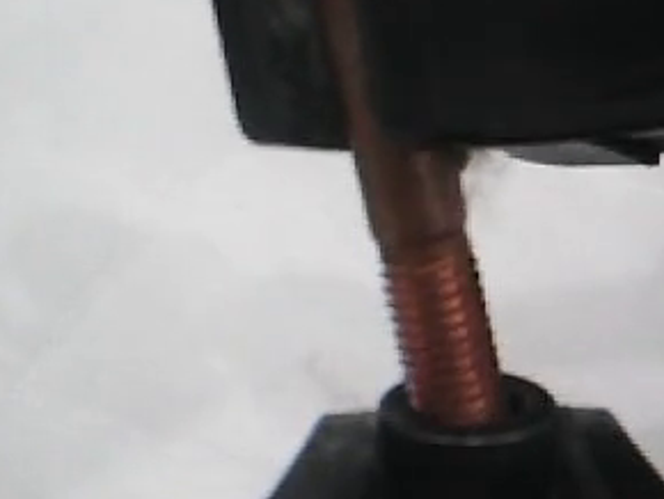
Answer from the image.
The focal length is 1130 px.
real distance the copper bolt at (433, 317) to point (628, 303): 50.7cm
far object point (124, 383) vs the copper bolt at (433, 317): point (124, 383)
3D distance between point (161, 62) and point (124, 383): 22.6cm
distance from point (17, 5) to point (193, 218): 17.2cm
distance from camera to point (628, 303): 58.9cm
point (17, 5)/point (323, 287) closer to camera: point (323, 287)
point (85, 387) vs point (193, 218) closest: point (85, 387)
